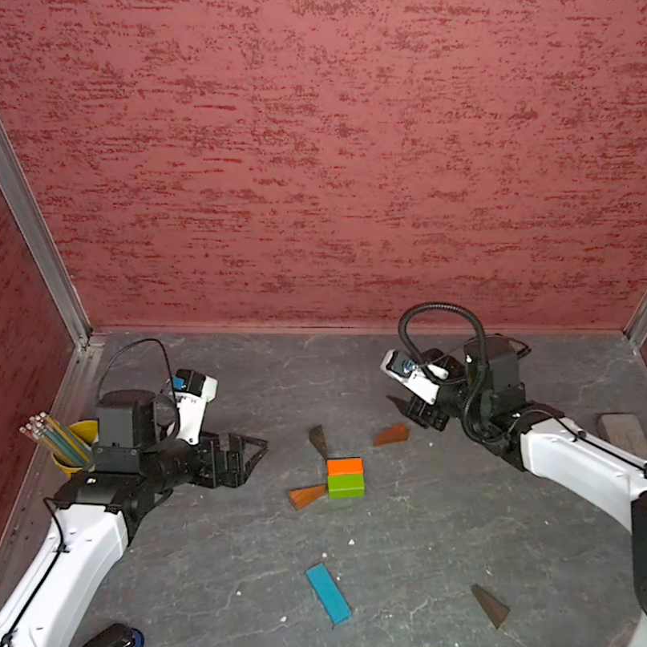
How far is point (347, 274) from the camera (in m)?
1.139
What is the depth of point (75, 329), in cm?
123.5
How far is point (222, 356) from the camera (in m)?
1.196
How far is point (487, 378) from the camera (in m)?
0.729
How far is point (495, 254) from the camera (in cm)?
110.5
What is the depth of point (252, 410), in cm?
110.5
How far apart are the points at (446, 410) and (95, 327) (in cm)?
82.8
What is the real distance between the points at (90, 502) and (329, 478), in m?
0.469
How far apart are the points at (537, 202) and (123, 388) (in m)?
0.845
